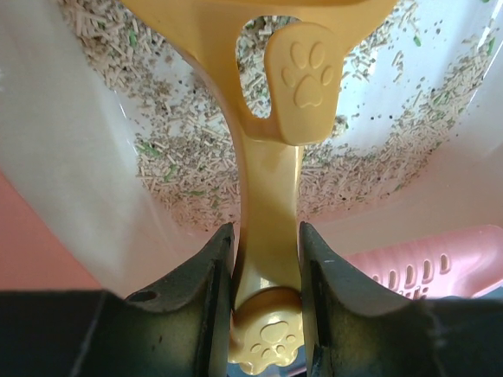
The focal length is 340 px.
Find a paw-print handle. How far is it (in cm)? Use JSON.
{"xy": [305, 56], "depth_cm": 8.6}
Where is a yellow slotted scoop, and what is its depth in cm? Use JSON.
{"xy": [201, 15], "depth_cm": 8.8}
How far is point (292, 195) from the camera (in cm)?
11.5
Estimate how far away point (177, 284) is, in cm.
8.3
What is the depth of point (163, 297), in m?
0.07
